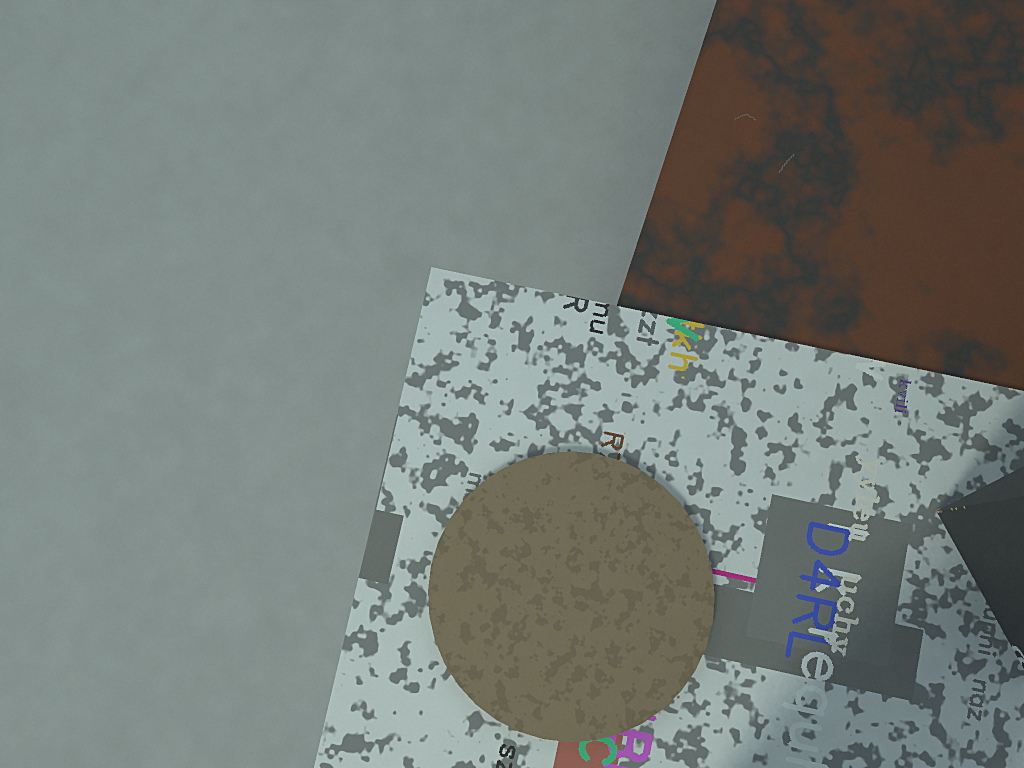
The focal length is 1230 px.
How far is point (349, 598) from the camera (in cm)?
106.5
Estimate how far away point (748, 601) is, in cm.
37.8
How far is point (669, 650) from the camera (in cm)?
37.2
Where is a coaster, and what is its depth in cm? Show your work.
Pixel: (571, 596)
Opposite edges: (469, 494), (672, 698)
Span in the image = sqrt((672 - 469)^2 + (698 - 494)^2) = 288 px
Real span: about 8.7 cm
Depth = focal length * real span / span in the image = 1230 * 8.7 / 288 = 37.2 cm
